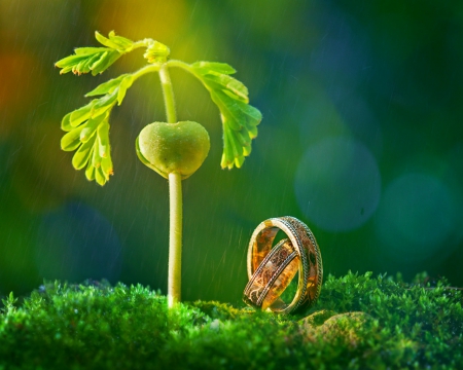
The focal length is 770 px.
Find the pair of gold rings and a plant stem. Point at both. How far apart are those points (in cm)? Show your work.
Pair of gold rings: at (283, 266), depth ≈ 16.3 cm
Plant stem: at (174, 202), depth ≈ 16.4 cm
Offset across the image ≈ 2.7 cm
Depth offset = 16.4 - 16.3 = 0.1 cm
Straight-line distance = √(offset across the image² + depth offset²) = √(2.7² + 0.1²) = 2.7 cm
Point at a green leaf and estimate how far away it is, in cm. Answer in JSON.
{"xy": [230, 110], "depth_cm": 17.0}
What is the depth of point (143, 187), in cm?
22.7
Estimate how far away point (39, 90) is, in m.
0.22
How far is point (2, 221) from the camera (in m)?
0.22
